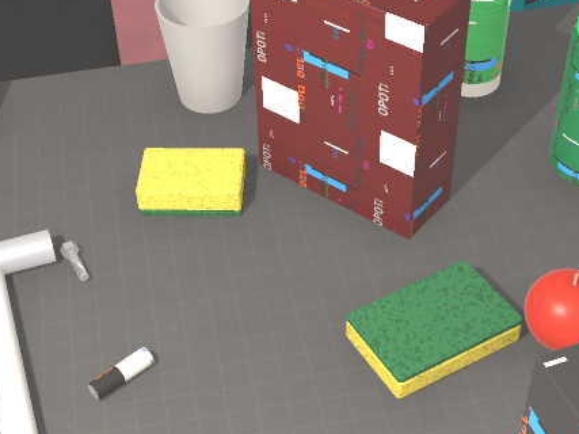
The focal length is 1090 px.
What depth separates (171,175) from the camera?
910 mm

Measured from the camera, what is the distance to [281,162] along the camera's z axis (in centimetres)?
93.7

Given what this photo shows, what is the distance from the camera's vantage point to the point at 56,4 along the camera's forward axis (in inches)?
96.67

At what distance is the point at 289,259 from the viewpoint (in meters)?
0.877

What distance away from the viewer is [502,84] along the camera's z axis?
1032mm

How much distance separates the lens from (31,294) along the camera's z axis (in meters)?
0.856

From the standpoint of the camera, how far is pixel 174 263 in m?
0.877

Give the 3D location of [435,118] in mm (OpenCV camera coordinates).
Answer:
(110, -74, 828)

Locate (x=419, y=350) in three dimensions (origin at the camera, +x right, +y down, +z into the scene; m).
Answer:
(0.092, 0.094, 0.777)

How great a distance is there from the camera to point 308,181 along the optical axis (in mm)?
929
